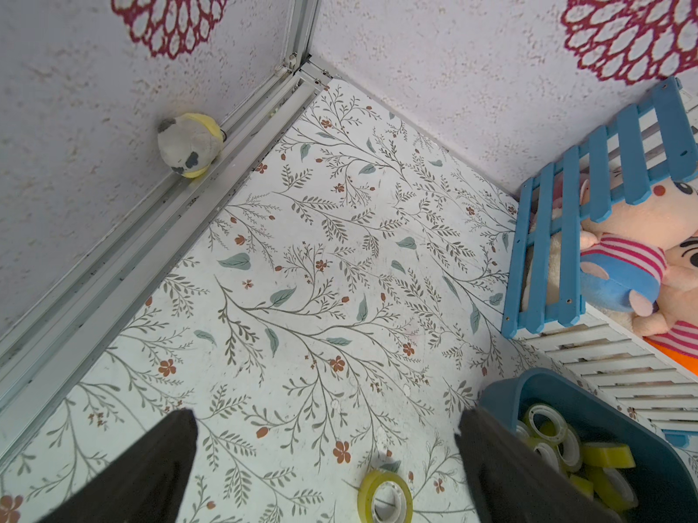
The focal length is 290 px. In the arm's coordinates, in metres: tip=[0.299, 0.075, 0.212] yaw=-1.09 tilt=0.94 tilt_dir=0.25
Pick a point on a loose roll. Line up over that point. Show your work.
Loose roll: at (386, 495)
Spot straight below the gripper: (269, 410)
Gap right in the picture ~ 0.116 m
Gap up in the picture ~ -0.068 m
Picture right, in the arm's axes = (cos(yaw), sin(yaw)) = (cos(-1.09), sin(-1.09)) = (0.462, -0.887)
Picture up, in the arm's axes = (-sin(yaw), cos(yaw)) = (0.887, 0.462)
Move = gap right * picture right + gap up * picture up = 0.116 * (0.462, -0.887) + (-0.068) * (0.887, 0.462) = (-0.007, -0.134) m
New position = tip + move = (0.299, 0.075) + (-0.007, -0.134) = (0.292, -0.059) m
Length of the move = sqrt((-0.007)**2 + (-0.134)**2) = 0.134 m
Already lined up (within 0.02 m)? 0.134 >= 0.02, so no
